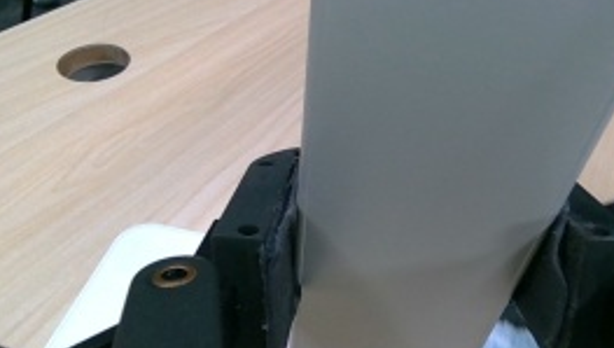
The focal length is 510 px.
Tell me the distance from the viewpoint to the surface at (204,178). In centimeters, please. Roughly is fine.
31 cm
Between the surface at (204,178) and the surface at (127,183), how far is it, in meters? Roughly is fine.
0.04 m
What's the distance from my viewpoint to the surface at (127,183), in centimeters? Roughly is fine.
30 cm
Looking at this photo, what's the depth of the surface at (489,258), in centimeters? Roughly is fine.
8 cm
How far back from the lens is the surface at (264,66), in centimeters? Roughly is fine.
39 cm
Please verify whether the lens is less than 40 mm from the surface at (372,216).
no
